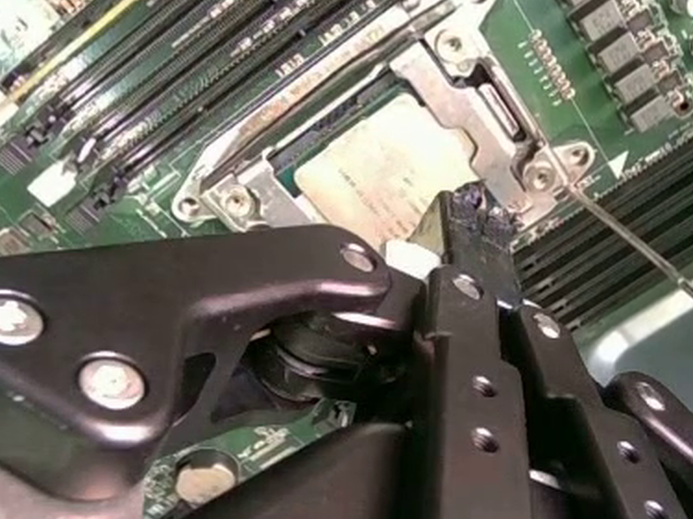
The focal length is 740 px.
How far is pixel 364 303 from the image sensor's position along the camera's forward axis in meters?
0.113

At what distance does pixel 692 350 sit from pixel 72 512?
0.645 feet

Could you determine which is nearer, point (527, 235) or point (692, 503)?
point (692, 503)

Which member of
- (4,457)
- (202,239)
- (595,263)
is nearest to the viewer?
(4,457)

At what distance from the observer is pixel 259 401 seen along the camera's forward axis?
0.115 metres

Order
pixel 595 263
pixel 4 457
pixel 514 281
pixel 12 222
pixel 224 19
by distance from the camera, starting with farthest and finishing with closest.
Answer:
pixel 595 263 > pixel 12 222 > pixel 224 19 > pixel 514 281 > pixel 4 457

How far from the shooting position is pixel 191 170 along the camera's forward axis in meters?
0.196

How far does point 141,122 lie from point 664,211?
0.489ft

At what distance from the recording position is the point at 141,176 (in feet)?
0.646

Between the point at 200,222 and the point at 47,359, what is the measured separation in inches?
5.26

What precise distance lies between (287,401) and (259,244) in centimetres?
2.6

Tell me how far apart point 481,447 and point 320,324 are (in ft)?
0.112

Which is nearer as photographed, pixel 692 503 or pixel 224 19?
pixel 692 503

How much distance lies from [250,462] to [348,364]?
0.498 ft

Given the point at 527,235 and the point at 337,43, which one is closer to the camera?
the point at 337,43

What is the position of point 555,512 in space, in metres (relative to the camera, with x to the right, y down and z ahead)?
(0.026, 0.031, 0.088)

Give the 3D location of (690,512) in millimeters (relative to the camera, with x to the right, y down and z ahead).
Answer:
(52, 38, 105)

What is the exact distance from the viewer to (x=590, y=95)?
194 millimetres

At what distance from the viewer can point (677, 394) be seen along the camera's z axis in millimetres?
209

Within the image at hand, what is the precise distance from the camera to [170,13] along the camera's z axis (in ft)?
0.572

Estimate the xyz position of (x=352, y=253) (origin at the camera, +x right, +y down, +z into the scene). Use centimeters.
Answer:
(0.1, -0.1, 11.9)

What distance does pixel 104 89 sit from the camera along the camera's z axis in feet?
0.595

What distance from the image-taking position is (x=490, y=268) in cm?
13.7
